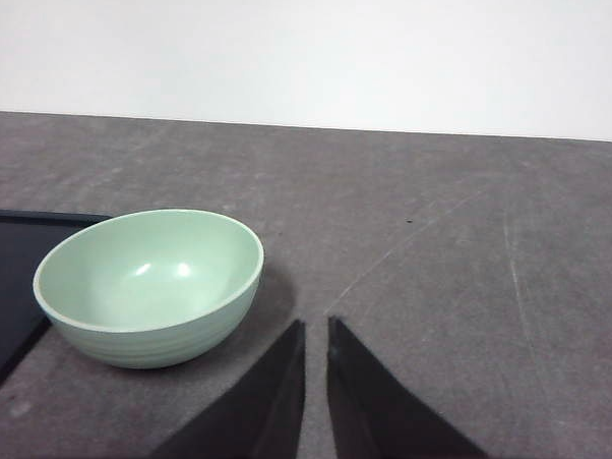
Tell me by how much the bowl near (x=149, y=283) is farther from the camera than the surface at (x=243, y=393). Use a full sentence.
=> The difference in camera distance, the bowl near (x=149, y=283) minus the surface at (x=243, y=393), is 27.4 cm.
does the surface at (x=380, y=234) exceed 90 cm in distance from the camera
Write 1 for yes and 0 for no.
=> 0
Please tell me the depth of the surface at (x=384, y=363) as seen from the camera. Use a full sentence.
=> In this image, the depth of the surface at (x=384, y=363) is roughly 29.7 cm.
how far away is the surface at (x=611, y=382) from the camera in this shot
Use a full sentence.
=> In camera coordinates, the surface at (x=611, y=382) has a depth of 28.9 cm.
